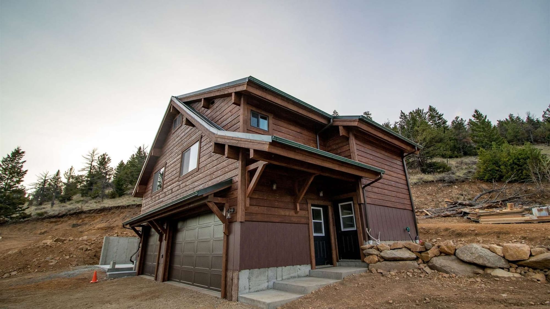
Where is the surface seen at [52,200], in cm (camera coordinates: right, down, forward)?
(-2964, 611, 3209)

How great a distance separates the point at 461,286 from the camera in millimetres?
4762

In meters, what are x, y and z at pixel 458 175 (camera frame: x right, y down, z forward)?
(17.86, 2.06, 23.52)

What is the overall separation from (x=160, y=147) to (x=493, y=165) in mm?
27245

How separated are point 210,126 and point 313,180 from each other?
3.77 metres

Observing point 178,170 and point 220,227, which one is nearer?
point 220,227

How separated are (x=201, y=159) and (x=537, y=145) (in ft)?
165

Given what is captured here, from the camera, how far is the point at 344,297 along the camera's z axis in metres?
4.97

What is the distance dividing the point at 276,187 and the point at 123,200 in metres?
28.1

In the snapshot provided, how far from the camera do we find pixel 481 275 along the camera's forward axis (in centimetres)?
505

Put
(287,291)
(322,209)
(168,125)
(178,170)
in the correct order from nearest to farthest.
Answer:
(287,291) < (322,209) < (178,170) < (168,125)

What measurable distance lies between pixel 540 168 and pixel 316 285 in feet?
80.9

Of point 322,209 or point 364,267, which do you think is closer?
point 364,267

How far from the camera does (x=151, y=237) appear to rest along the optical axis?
1211 centimetres

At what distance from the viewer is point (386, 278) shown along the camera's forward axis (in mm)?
5887

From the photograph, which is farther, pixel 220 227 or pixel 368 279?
pixel 220 227

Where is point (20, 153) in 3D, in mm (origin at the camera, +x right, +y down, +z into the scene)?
(-33942, -73, 32219)

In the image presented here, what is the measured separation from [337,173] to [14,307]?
9.33 m

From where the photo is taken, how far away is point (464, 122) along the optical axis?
138ft

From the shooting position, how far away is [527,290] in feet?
13.6

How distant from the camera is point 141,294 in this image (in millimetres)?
7230

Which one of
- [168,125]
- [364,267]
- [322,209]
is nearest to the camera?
[364,267]

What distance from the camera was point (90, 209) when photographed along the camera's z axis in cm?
2555
